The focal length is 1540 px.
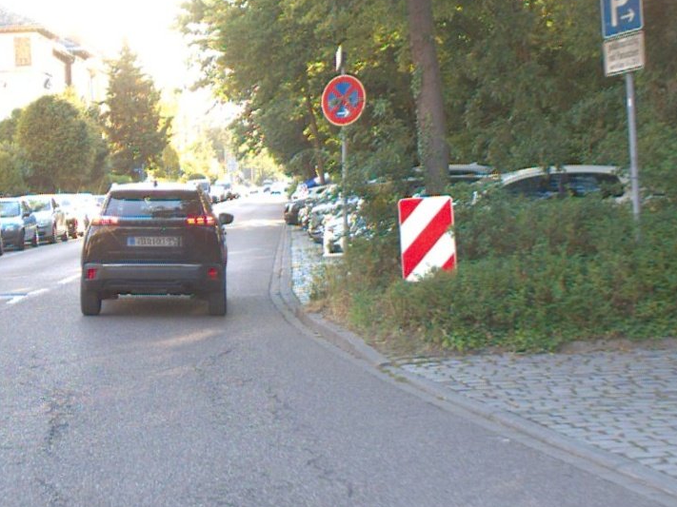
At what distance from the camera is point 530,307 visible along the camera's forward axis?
46.8 ft

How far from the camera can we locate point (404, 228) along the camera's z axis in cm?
1486

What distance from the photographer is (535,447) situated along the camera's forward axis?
945cm

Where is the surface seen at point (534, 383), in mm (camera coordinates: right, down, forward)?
(1500, 954, 12062)

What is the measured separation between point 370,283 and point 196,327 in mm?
2172

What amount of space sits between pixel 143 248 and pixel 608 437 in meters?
8.77

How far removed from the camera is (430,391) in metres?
12.2

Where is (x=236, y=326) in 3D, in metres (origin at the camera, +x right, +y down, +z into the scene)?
(-1.16, 0.79, 17.42)

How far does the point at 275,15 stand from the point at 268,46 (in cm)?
185

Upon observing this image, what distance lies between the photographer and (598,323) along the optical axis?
46.0ft

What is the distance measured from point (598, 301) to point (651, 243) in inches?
30.5

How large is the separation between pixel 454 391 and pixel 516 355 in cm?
188

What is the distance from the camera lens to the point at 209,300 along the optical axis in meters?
18.3

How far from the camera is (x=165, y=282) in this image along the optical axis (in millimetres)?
17491

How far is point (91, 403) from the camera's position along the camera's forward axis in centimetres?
1107

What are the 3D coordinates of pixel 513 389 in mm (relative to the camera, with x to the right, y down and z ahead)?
(1335, 990, 12027)

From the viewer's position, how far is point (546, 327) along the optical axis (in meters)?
14.0

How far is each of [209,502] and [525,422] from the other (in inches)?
127
